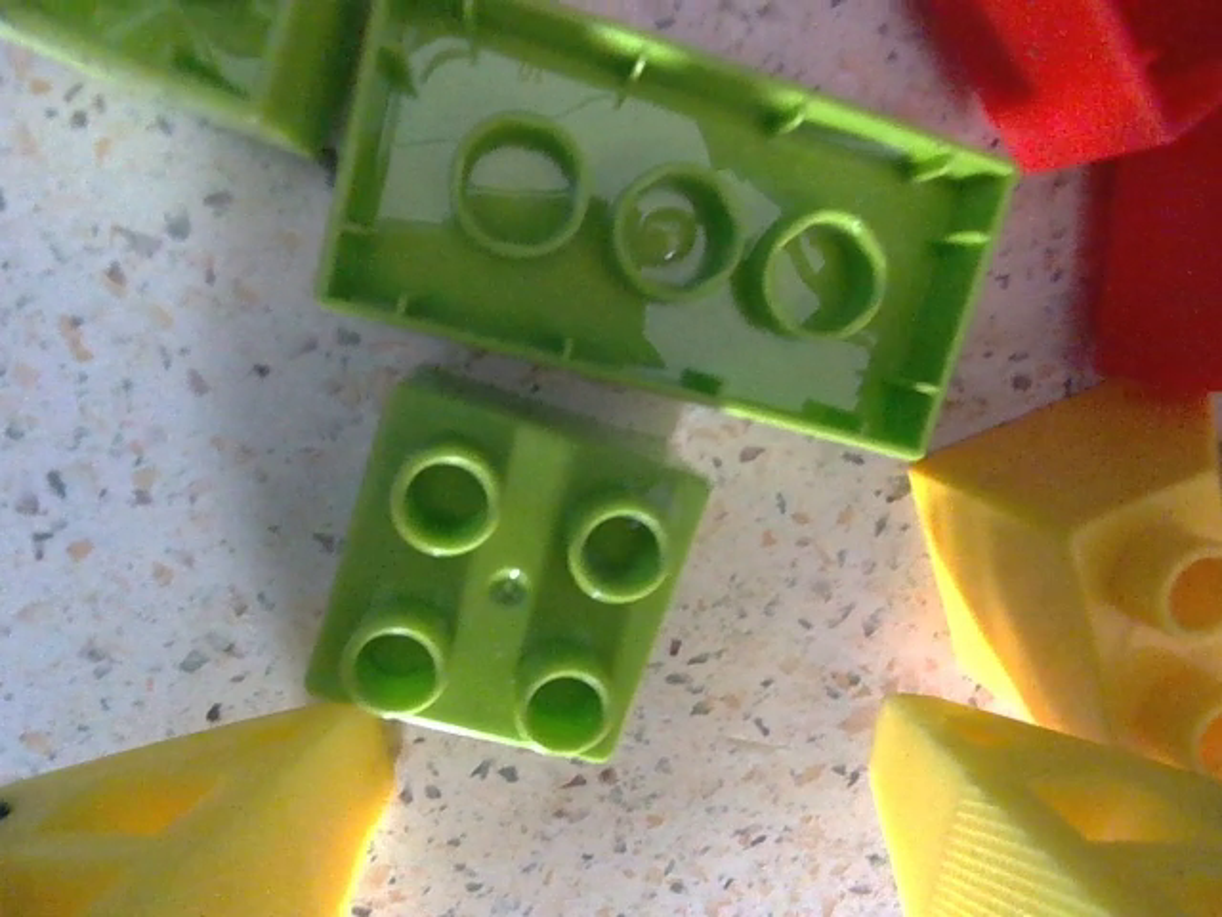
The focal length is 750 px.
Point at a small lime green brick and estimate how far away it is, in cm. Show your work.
Pixel: (506, 566)
Opposite edges: (350, 525), (663, 619)
Size in the image = sqrt((663 - 350)^2 + (619 - 525)^2) = 327 px
Physical size ≈ 3.1 cm
Distance from the camera = focal length * physical size / size in the image = 750 * 3.1 / 327 = 7.1 cm
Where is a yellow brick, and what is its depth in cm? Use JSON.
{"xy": [1089, 575], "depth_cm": 7.3}
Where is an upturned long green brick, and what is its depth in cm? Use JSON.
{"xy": [669, 218], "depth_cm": 7.5}
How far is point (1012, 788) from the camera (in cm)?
6.6
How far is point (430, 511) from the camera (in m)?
0.068
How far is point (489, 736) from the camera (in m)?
0.075
